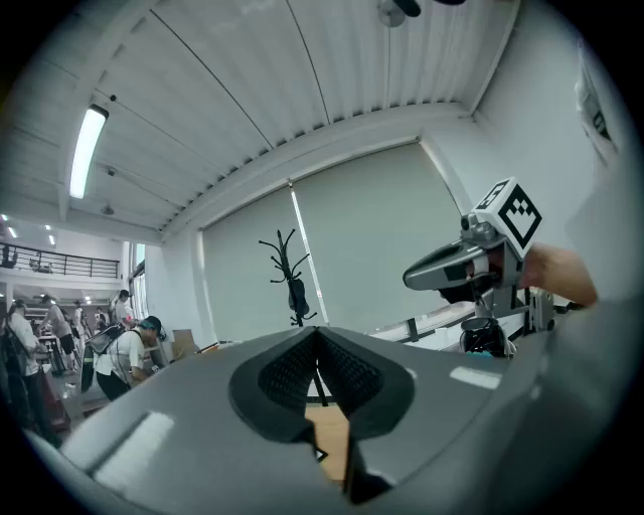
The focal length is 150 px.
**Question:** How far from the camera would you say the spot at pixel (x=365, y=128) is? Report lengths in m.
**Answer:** 1.35 meters

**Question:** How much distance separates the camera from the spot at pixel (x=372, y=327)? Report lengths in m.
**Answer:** 1.39 meters

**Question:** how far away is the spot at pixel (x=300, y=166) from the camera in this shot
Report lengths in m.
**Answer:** 1.61 meters

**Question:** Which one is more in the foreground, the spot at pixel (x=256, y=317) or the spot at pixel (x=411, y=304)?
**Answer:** the spot at pixel (x=411, y=304)

